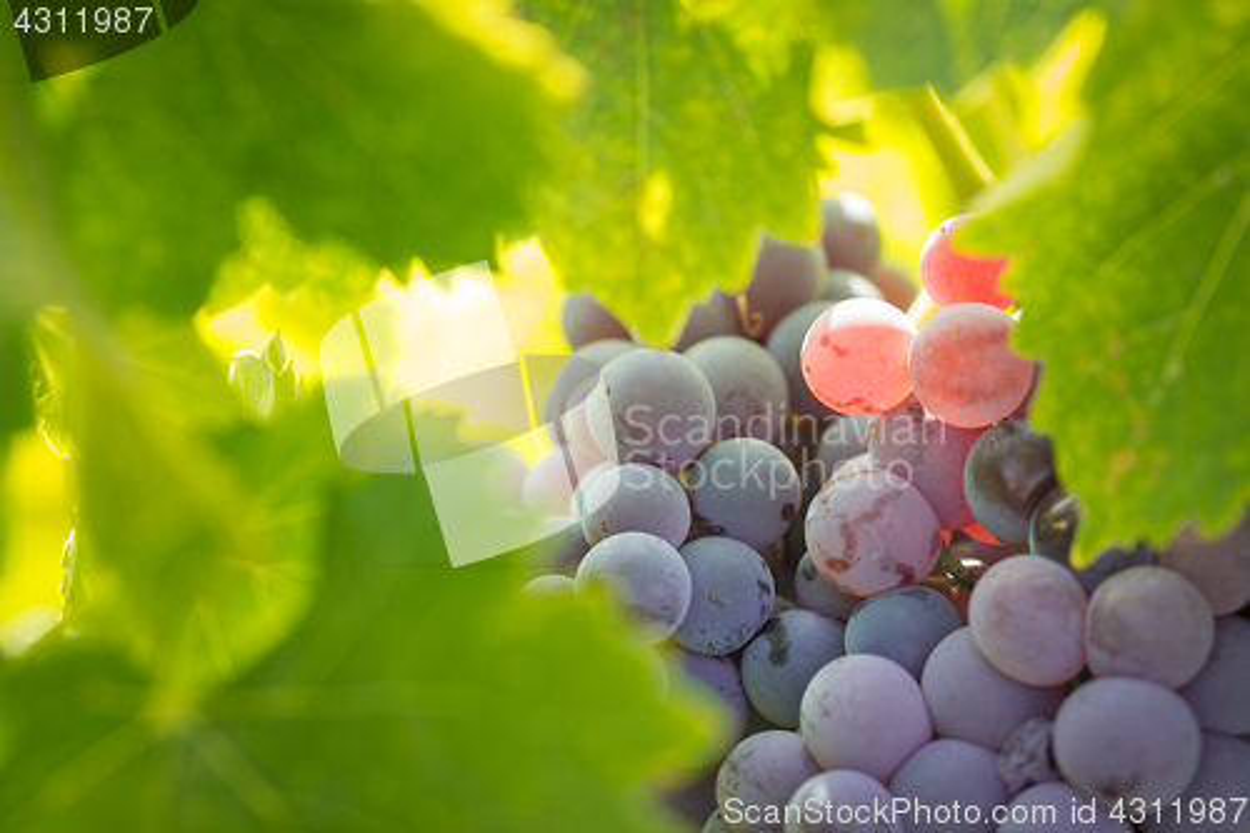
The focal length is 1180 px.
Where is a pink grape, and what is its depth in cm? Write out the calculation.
Location: (873, 534)
Edges: (808, 516), (941, 554)
Size in the image = sqrt((941 - 808)**2 + (554 - 516)**2) = 138 px
Physical size ~ 1.5 cm
Distance = focal length * physical size / size in the image = 1180 * 1.5 / 138 = 12.8 cm
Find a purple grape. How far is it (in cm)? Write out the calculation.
Location: (1126, 741)
Edges: (1056, 724), (1198, 756)
Size in the image = sqrt((1198 - 1056)**2 + (756 - 724)**2) = 146 px
Physical size ~ 1.4 cm
Distance = focal length * physical size / size in the image = 1180 * 1.4 / 146 = 11.3 cm
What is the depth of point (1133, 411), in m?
0.081
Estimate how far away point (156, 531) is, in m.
0.069
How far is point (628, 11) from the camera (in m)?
0.097
